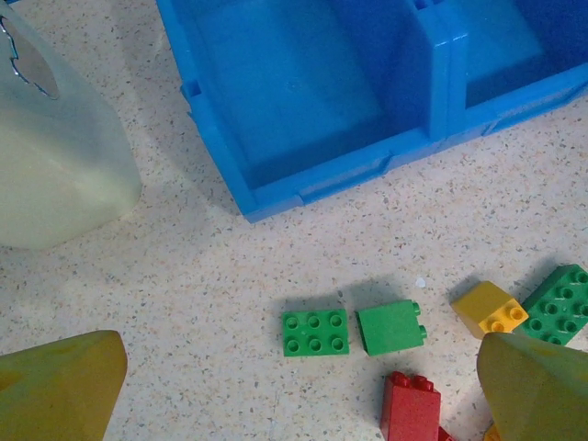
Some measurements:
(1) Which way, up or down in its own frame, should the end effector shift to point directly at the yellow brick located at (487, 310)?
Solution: Shift down.
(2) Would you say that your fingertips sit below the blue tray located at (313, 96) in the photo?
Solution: Yes.
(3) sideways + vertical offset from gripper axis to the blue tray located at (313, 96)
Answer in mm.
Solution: It's 11 millimetres right and 26 millimetres up in the gripper's frame.
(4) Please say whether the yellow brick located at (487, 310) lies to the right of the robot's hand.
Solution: yes
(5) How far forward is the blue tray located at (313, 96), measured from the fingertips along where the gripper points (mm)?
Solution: Estimated 269 millimetres.
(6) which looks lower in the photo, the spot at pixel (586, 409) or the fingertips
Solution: In the photo, the spot at pixel (586, 409) appears lower than the fingertips.
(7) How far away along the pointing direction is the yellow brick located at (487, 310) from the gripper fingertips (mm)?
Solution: Around 128 millimetres to go.
